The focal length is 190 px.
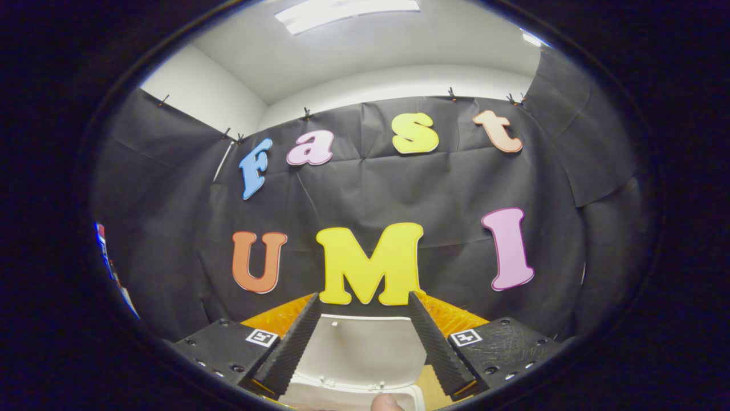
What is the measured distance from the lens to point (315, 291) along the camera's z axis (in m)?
0.564

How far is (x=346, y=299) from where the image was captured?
534 mm

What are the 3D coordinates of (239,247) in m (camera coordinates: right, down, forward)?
(-0.585, 0.187, 0.665)

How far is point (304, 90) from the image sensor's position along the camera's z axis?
1.494m

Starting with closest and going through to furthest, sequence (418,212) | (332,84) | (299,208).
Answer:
(418,212)
(299,208)
(332,84)

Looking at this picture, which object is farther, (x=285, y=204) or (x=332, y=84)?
(x=332, y=84)

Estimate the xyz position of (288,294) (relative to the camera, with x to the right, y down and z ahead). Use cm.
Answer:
(-29.8, 35.8, 57.3)

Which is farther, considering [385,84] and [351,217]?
[385,84]

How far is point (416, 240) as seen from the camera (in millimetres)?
541

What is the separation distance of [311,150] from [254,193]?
0.359 meters

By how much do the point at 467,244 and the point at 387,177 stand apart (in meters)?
0.377

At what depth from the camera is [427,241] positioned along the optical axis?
20.92 inches

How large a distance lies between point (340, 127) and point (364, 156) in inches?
9.93

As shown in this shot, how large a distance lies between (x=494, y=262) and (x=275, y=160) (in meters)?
1.034

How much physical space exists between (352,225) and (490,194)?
494 millimetres

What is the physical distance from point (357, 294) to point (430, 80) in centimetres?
176.2

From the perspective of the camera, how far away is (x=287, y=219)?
673 mm

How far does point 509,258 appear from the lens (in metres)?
0.420

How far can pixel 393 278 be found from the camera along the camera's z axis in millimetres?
522

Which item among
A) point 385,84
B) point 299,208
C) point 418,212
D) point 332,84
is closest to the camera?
point 418,212

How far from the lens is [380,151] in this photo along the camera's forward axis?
680 mm

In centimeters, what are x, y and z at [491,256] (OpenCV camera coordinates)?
(38.7, 15.7, 45.1)

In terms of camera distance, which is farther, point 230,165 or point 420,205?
point 230,165
